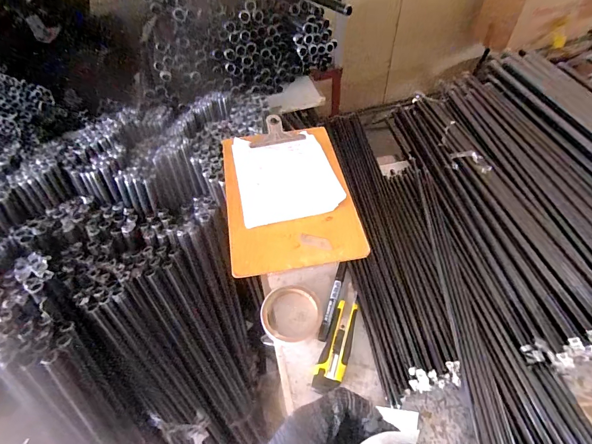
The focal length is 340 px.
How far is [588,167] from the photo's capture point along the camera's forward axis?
66.5 centimetres

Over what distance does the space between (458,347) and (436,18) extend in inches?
72.86

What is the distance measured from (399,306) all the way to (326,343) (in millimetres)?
124

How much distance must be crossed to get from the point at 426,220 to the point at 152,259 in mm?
547

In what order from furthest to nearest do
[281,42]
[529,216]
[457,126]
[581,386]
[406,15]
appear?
[406,15] > [281,42] > [457,126] > [529,216] > [581,386]

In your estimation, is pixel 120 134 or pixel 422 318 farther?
pixel 120 134

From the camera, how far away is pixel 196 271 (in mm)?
762

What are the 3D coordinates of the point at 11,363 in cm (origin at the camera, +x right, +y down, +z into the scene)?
(-46.8, 23.2, 56.0)

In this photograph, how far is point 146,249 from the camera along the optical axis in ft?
2.356

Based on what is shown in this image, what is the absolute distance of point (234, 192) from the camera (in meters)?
0.545

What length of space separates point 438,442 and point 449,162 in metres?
0.473

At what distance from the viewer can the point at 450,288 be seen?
1.700 ft

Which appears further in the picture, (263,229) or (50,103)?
(50,103)

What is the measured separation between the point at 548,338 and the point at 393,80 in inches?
74.76

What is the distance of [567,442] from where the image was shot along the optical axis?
0.400 metres

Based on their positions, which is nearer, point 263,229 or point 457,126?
point 263,229

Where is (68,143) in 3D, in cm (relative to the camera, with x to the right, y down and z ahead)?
(-51.9, -18.0, 77.6)

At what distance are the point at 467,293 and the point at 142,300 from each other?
60.4 cm

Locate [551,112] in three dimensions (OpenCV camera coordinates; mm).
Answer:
(593, -254, 787)

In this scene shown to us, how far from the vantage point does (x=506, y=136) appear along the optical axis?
0.728m

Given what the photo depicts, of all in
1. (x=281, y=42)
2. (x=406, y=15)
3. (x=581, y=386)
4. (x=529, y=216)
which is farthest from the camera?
(x=406, y=15)

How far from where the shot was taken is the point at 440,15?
1.744 meters

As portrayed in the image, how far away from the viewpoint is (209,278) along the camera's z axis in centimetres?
78.4
